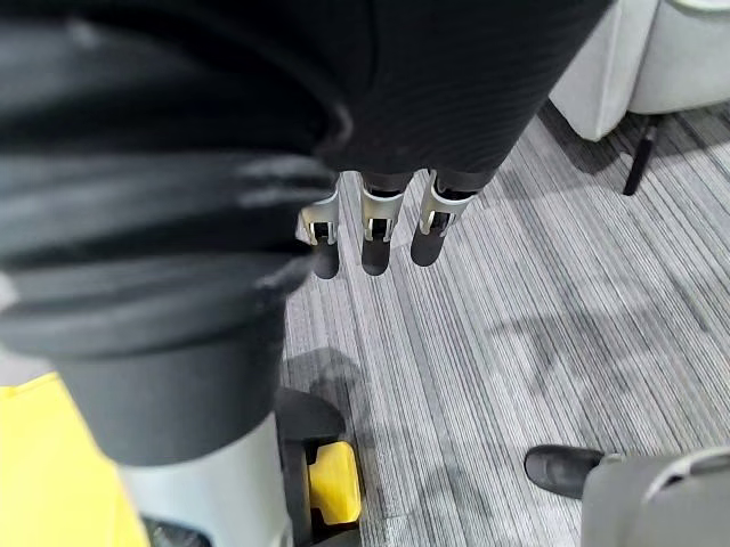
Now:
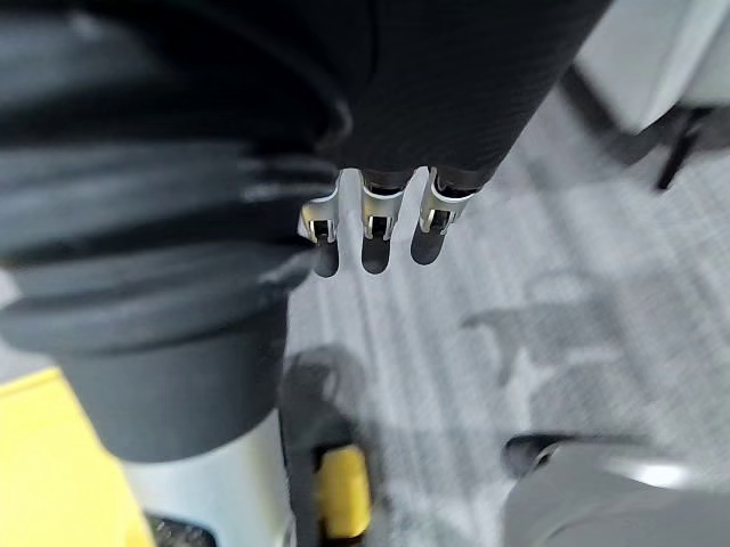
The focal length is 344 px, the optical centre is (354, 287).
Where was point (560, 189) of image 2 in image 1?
[535, 196]
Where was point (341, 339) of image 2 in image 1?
[334, 342]
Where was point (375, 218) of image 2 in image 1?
on the gripper
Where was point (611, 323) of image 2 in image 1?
[584, 319]
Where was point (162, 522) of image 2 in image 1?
on the gripper
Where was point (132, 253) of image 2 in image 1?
on the gripper
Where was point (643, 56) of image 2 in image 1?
[585, 74]
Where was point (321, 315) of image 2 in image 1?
[315, 320]
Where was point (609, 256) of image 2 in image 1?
[581, 257]
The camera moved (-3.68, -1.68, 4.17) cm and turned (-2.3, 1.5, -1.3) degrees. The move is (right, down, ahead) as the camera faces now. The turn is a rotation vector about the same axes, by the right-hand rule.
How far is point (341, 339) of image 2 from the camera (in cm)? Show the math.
Same point in image 1: (334, 342)
Lens distortion: small
With the camera's turn undone = (334, 342) rotated by (2.3, -1.5, 1.3) degrees = (324, 327)
Disparity in x = 324 − 341 = -17 px
Pixels from centre = 324 − 354 = -30 px
Depth = (focal length × move right − pixels from centre × move ahead) ÷ disparity = (344 × (-3.68) − (-30) × 4.17) ÷ (-17) = (-1265.92 − (-125.1)) ÷ (-17) = -1140.82 ÷ (-17) = 67.1 cm
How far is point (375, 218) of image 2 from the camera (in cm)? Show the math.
Same point in image 1: it moves with the camera, so can't triangulate
Depth ≈ 15.0 cm
